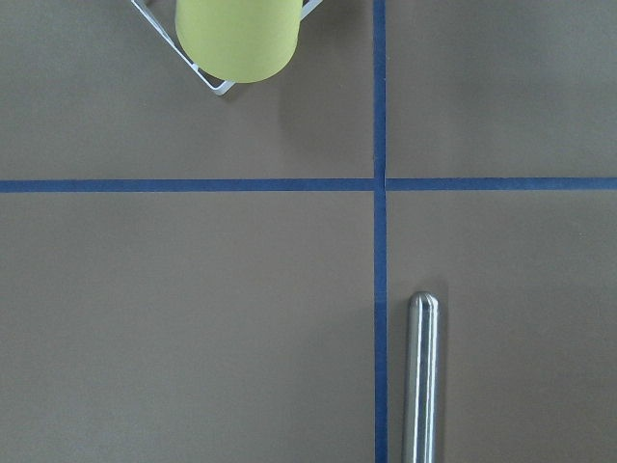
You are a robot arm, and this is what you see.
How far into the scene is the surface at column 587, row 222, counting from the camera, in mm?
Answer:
approx. 354mm
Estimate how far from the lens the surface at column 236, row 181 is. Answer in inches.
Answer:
approx. 14.1in
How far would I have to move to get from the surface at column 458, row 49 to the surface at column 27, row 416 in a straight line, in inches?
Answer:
approx. 17.8in
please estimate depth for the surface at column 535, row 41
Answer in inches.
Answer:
approx. 14.0in
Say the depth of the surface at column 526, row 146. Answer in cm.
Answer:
approx. 35.5cm
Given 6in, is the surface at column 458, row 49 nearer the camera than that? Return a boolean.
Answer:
false
